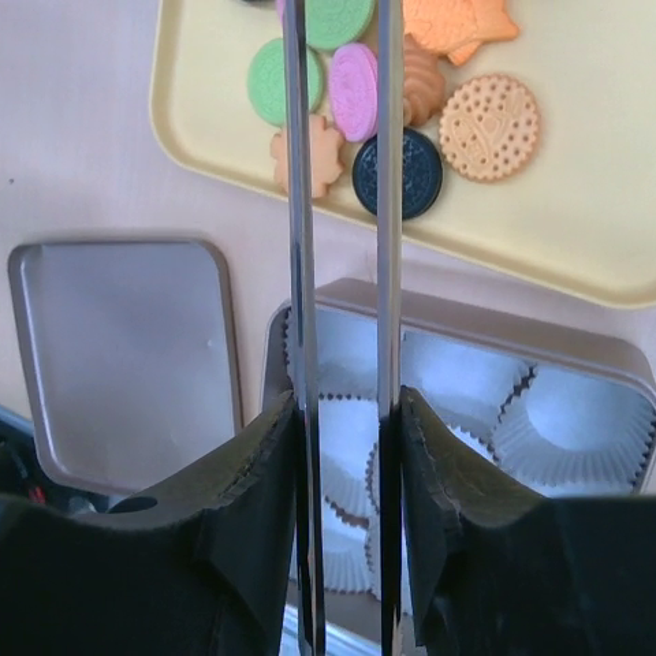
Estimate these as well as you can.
Does the tan cookie at <491, 119> measure less than 3cm from side to side?
Answer: Nope.
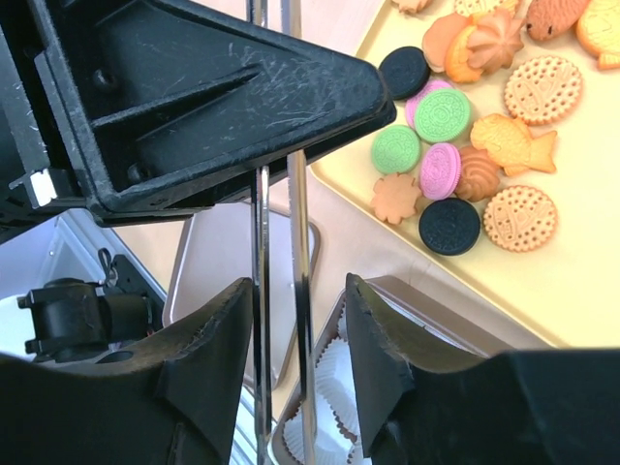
Does the black cookie at <449, 222> measure less than 2.3cm from side to side?
Answer: Nope.
